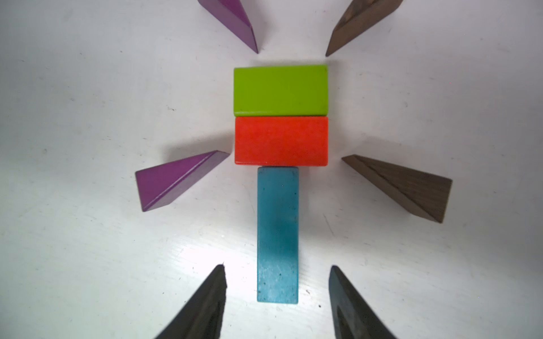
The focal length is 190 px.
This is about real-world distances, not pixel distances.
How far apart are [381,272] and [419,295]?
1.22 inches

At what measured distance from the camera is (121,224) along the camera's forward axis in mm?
157

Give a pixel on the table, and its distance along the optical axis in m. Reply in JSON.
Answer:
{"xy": [88, 234], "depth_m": 0.159}

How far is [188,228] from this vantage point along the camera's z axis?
0.15m

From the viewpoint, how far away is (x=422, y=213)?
122mm

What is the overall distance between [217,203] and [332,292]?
0.10 m

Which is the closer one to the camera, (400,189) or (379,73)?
(400,189)

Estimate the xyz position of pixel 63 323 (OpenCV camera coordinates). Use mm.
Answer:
(-176, 122, 160)

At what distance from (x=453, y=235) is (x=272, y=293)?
0.14m

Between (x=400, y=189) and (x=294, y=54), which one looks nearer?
(x=400, y=189)

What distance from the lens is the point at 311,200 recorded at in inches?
5.87

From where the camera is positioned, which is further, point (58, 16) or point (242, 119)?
point (58, 16)

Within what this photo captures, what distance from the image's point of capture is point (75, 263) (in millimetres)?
160

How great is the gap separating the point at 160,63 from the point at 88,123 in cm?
7.7

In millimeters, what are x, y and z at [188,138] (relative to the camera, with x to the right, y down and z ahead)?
(-68, -23, 155)

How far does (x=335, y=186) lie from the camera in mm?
148

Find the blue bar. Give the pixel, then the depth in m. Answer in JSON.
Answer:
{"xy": [278, 220], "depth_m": 0.135}

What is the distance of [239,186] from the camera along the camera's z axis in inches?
6.00

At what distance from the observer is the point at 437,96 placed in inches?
5.66
